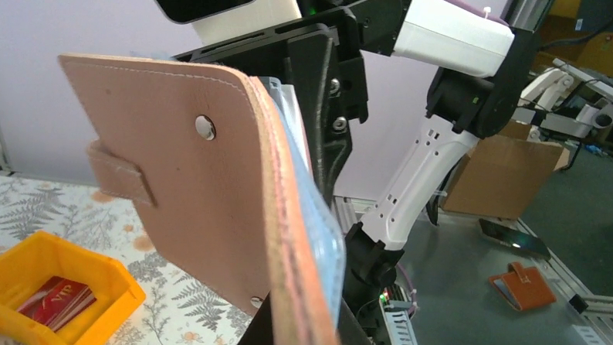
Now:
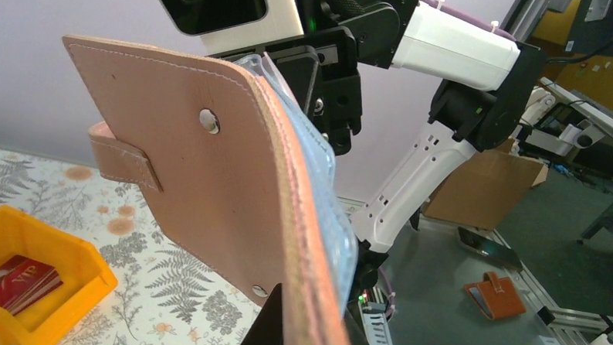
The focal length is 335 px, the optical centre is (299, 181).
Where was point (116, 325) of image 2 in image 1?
[147, 336]
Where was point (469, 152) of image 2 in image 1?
[472, 142]
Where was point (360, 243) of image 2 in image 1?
[375, 243]
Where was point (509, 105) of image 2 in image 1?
[506, 91]
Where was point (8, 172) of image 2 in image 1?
[42, 200]
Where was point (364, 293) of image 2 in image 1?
[385, 292]
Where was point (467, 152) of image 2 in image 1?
[470, 143]
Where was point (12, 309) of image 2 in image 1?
[53, 326]
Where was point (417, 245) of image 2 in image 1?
[437, 241]
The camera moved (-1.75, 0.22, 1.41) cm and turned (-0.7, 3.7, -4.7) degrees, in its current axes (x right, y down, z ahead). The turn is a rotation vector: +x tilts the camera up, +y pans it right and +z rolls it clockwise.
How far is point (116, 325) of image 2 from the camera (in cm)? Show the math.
In image 1: (147, 336)
Lens distortion: small
With the camera's turn undone = (147, 336) rotated by (0.7, -3.7, 4.7) degrees = (108, 322)
Parallax in x = 108 - 116 = -8 px, too small to triangulate
Depth by eye: about 43.8 cm
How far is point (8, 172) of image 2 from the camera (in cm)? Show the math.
In image 1: (42, 200)
Lens distortion: small
With the camera's turn undone = (42, 200) rotated by (0.7, -3.7, 4.7) degrees = (5, 174)
Parallax in x = 5 - 8 = -3 px, too small to triangulate
Depth by eye: about 60.0 cm
